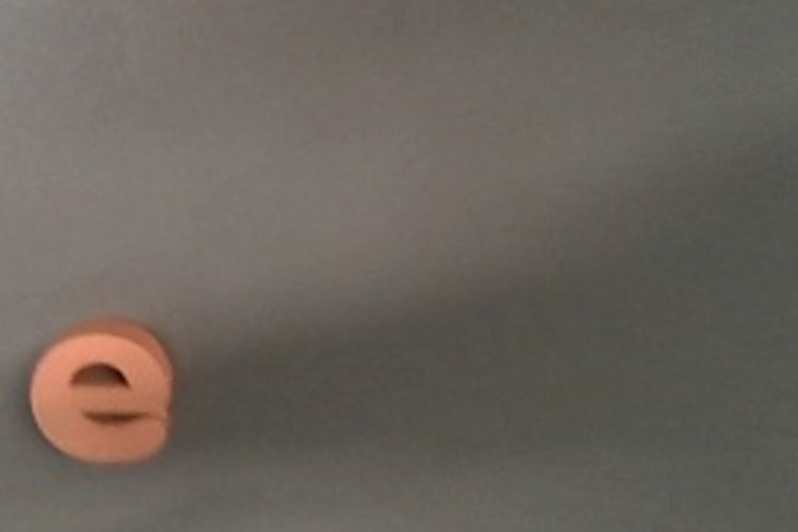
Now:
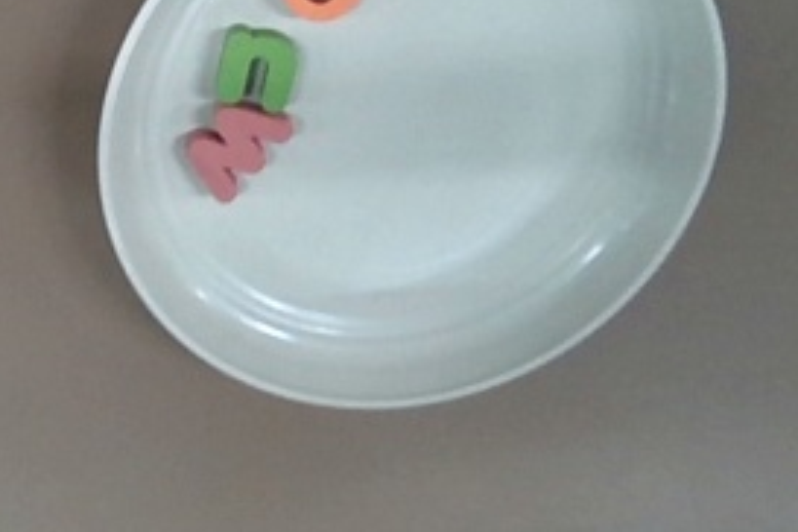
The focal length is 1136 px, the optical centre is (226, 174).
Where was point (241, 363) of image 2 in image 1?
out of view
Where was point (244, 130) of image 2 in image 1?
out of view
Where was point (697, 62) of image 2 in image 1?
out of view
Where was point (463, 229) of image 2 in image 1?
out of view
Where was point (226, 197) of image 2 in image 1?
out of view
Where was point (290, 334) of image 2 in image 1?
out of view
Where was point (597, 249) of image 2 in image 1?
out of view
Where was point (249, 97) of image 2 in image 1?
out of view
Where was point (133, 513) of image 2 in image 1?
out of view
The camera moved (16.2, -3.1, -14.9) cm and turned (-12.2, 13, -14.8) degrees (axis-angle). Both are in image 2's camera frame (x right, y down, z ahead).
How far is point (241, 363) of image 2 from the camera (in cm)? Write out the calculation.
Same point in image 1: out of view, so can't triangulate
Depth by eye ≈ 38.5 cm
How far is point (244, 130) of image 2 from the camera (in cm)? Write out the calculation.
Same point in image 1: out of view, so can't triangulate
Depth by eye ≈ 35.6 cm
